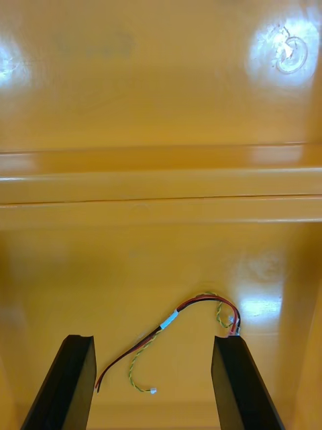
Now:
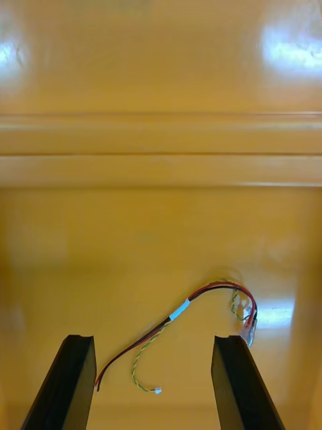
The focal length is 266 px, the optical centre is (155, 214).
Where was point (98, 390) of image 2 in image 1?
[98, 392]
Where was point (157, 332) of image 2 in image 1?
[150, 340]
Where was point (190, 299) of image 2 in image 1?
[178, 310]
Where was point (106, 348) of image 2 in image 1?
[104, 354]
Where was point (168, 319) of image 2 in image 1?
[159, 328]
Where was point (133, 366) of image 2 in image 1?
[129, 370]
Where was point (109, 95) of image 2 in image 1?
[96, 132]
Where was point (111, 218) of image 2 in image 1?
[103, 240]
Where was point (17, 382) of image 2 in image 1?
[24, 386]
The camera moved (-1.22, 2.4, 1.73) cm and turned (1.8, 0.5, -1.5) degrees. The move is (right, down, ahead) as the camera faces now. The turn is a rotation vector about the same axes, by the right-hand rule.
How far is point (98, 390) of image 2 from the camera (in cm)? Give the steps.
Match in image 1: (98, 392)
Lens distortion: small
With the camera's turn undone = (98, 392) rotated by (-1.8, -0.5, 1.5) degrees = (89, 403)
Parallax in y = 403 - 390 = 13 px
Pixels from centre = 403 - 214 = 189 px
Depth = (focal length * move down - pixels from centre * move ahead) / parallax = (266 * 2.4 - 189 * 1.73) / 13 = (638.4 - 326.97) / 13 = 311.43 / 13 = 24.0 cm
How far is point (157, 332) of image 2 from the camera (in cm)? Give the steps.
Match in image 1: (150, 340)
Lens distortion: small
With the camera's turn undone = (150, 340) rotated by (-1.8, -0.5, 1.5) degrees = (144, 350)
Parallax in y = 350 - 332 = 18 px
Pixels from centre = 350 - 214 = 136 px
Depth = (focal length * move down - pixels from centre * move ahead) / parallax = (266 * 2.4 - 136 * 1.73) / 18 = (638.4 - 235.28) / 18 = 403.12 / 18 = 22.4 cm
